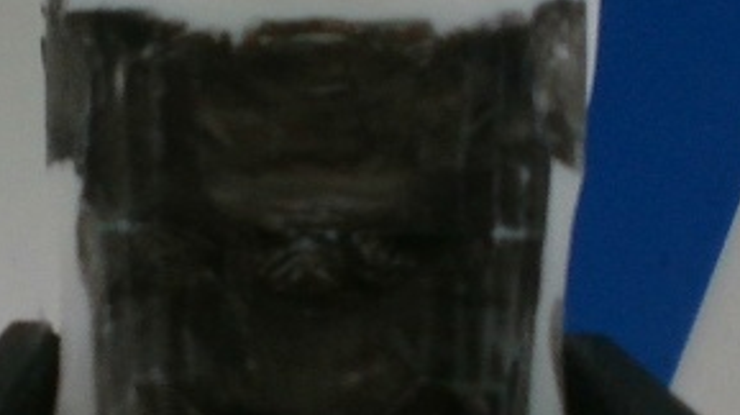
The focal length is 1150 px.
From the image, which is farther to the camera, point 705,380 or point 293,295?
point 705,380

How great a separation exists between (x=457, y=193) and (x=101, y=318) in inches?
1.14

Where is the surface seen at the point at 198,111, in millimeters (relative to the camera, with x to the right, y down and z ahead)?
(-13, -7, 88)

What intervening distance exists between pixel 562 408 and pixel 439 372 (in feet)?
0.09

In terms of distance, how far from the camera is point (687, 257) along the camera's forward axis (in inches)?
8.55

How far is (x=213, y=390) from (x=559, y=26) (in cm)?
13.3

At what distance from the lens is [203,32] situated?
3.48 inches

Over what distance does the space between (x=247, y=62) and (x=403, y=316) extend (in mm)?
23

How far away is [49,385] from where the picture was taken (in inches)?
4.23

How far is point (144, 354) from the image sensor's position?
87 millimetres

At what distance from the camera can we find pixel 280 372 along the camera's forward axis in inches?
3.46

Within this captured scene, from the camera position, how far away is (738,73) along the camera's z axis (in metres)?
0.20

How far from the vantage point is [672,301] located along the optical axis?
22.0cm

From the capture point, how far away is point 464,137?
0.09 metres

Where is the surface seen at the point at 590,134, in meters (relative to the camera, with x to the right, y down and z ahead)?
(0.039, -0.013, 0.212)

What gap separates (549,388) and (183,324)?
0.135ft

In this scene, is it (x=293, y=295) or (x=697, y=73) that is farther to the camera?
(x=697, y=73)

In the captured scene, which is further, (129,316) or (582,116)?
(582,116)

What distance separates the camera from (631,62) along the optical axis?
0.21 m

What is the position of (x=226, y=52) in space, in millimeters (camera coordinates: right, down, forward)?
(-11, -12, 88)
